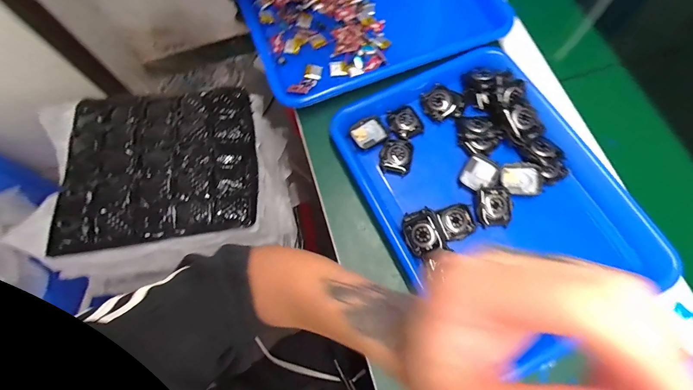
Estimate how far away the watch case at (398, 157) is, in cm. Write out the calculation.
Edge pixels: (396, 139), (396, 174)
Actual size ≈ 4.4 cm
Size in the image = 174 - 139 = 35 px
Focal length ≈ 340 px
Distance from the camera = focal length × actual size / size in the image = 340 × 4.4 / 35 = 42.7 cm
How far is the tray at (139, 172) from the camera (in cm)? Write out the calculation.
Edge pixels: (59, 188), (258, 187)
Actual size ≈ 32.0 cm
Size in the image = √((258 - 59)² + (188 - 187)²) = 199 px
Distance from the camera = focal length × actual size / size in the image = 340 × 32.0 / 199 = 54.7 cm
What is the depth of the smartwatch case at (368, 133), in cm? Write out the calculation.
Edge pixels: (353, 141), (382, 124)
Actual size ≈ 4.2 cm
Size in the image = √((382 - 353)² + (141 - 124)²) = 34 px
Distance from the camera = focal length × actual size / size in the image = 340 × 4.2 / 34 = 42.0 cm
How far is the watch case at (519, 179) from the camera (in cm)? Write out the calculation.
Edge pixels: (500, 180), (543, 180)
Actual size ≈ 5.0 cm
Size in the image = 543 - 500 = 43 px
Distance from the camera = focal length × actual size / size in the image = 340 × 5.0 / 43 = 39.5 cm
